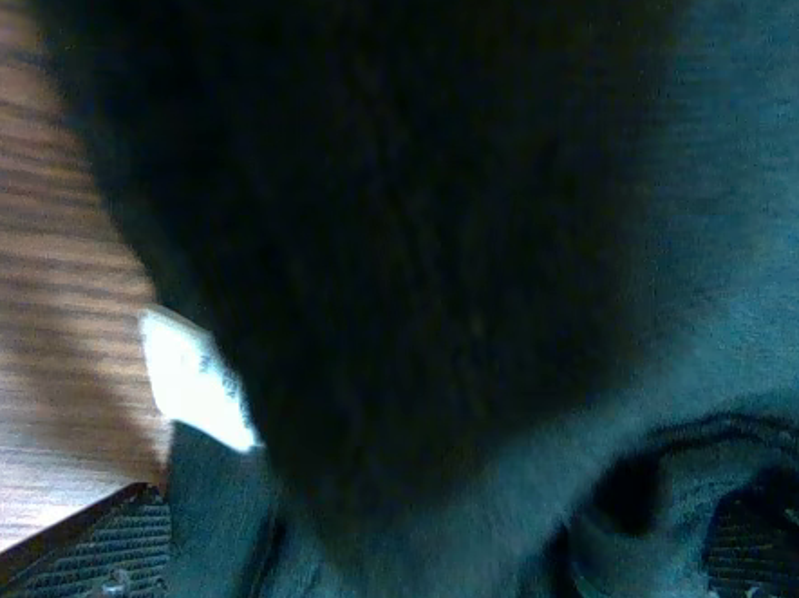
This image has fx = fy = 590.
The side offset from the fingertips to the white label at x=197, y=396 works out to 1.4 inches left.
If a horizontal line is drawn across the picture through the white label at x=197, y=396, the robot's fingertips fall below it.
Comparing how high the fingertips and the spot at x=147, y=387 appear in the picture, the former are lower.
